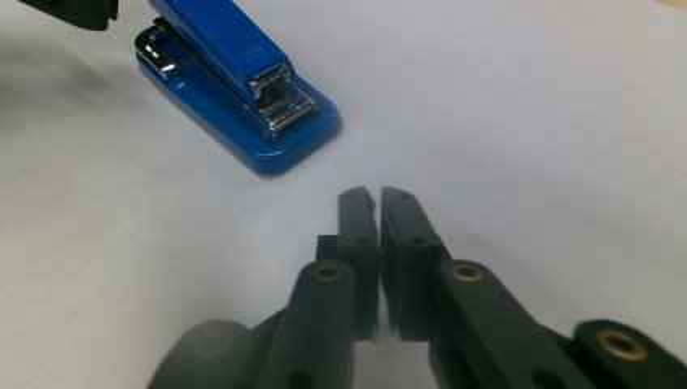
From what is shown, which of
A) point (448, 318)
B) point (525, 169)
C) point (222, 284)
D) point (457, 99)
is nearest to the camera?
point (448, 318)

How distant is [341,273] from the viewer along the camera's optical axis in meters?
0.07

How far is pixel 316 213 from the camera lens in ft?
0.47

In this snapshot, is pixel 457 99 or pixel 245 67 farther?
pixel 457 99

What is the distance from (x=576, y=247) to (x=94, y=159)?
0.21 metres

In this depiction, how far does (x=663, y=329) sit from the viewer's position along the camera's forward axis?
0.11m

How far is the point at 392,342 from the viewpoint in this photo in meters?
0.11

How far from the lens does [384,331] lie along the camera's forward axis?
10.7 cm

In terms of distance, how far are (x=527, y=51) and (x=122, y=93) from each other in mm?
231

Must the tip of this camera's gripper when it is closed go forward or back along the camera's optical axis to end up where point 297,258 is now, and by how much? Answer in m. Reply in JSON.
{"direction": "forward", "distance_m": 0.021}

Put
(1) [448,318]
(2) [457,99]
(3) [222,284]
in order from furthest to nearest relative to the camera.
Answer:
(2) [457,99], (3) [222,284], (1) [448,318]

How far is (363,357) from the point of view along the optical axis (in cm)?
11.2

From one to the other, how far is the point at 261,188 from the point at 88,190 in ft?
0.26

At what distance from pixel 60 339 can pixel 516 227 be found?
17.0cm

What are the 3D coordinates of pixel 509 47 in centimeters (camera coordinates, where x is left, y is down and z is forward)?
(-9.7, -8.6, 20.3)

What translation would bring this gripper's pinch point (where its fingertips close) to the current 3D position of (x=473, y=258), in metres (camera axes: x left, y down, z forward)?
(-0.040, 0.015, 0.018)

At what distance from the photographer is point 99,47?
8.76 inches

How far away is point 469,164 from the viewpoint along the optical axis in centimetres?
15.5

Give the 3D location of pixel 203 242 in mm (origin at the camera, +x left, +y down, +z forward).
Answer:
(55, 19, 139)

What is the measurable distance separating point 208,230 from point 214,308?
0.03m

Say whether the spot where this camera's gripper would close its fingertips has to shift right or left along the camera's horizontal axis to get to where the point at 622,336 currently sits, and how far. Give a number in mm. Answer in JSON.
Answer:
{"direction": "right", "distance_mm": 36}

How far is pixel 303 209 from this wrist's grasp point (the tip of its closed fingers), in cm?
4.2

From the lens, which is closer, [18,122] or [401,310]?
[401,310]

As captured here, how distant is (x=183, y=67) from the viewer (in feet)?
0.60

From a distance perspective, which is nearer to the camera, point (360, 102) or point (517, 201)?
point (517, 201)

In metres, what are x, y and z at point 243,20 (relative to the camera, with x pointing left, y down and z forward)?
(0.042, -0.076, 0.151)

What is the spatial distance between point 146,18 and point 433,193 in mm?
231
